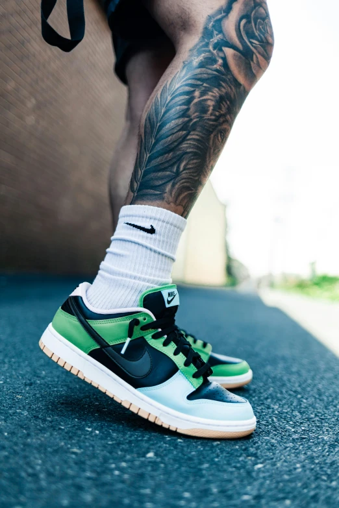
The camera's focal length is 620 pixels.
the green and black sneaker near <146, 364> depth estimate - 757 mm
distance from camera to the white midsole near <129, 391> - 747 mm
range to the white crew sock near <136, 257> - 780 mm
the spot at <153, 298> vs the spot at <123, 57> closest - The spot at <153, 298>
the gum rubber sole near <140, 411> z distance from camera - 734 mm
